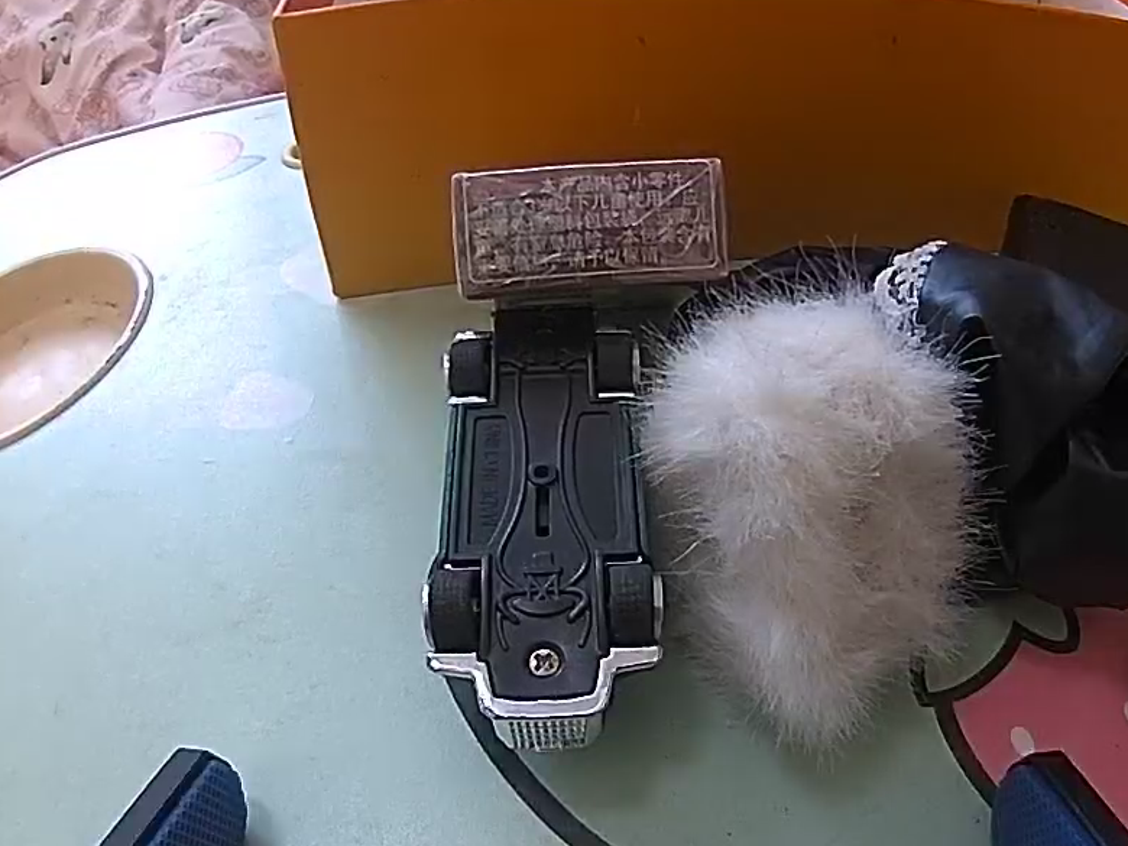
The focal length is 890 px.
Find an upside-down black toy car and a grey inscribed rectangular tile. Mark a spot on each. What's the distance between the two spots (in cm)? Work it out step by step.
Upside-down black toy car: at (544, 524), depth ≈ 11.5 cm
Grey inscribed rectangular tile: at (595, 230), depth ≈ 12.4 cm
Gap in the image plane ≈ 4.2 cm
Depth gap = 12.4 - 11.5 = 0.9 cm
Total distance = √(gap in the image plane² + depth gap²) = √(4.2² + 0.9²) = 4.3 cm
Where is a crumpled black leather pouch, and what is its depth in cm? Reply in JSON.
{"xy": [1083, 423], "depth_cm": 10.5}
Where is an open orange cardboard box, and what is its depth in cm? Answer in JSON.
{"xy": [765, 119], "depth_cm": 15.6}
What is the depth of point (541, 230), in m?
0.12
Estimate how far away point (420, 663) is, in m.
0.13
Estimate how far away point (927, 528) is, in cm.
10.5
